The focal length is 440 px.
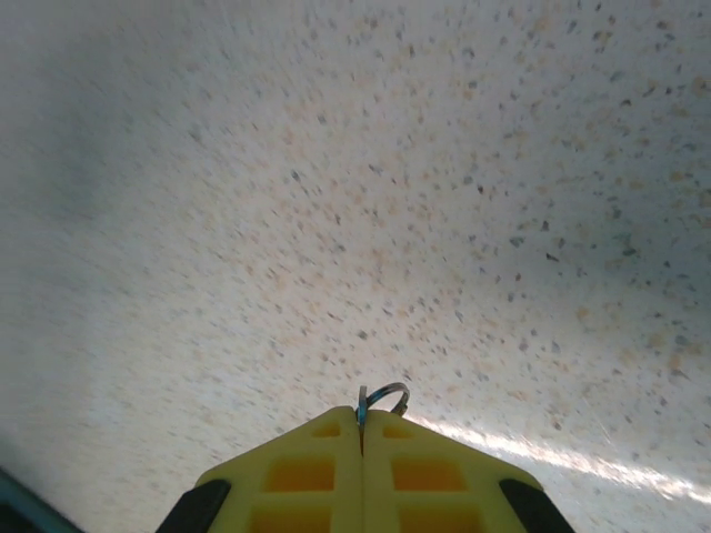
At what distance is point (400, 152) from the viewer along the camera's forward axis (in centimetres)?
16.2

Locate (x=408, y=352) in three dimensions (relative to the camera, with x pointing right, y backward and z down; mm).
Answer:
(20, -167, 31)

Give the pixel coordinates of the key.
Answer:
(360, 409)

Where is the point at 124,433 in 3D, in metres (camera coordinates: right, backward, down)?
(-0.154, -0.286, 0.108)

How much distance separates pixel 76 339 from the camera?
0.315 m

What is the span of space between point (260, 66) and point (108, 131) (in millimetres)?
133

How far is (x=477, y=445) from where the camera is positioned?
0.155 metres

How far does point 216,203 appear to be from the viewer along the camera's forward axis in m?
0.220

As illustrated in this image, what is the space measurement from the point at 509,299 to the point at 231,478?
0.108 m

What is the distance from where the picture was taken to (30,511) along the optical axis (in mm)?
371

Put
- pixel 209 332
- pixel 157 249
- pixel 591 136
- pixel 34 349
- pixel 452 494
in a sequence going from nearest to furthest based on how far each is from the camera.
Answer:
pixel 452 494
pixel 591 136
pixel 209 332
pixel 157 249
pixel 34 349

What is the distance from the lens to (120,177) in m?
0.266

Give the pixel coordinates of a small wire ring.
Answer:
[386,396]

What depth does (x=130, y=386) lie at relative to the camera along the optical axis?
0.278 metres

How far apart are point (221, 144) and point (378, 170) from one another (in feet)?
0.300

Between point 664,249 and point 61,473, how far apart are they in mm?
428

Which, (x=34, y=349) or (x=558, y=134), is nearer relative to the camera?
(x=558, y=134)

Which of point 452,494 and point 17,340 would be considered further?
point 17,340

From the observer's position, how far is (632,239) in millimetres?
124
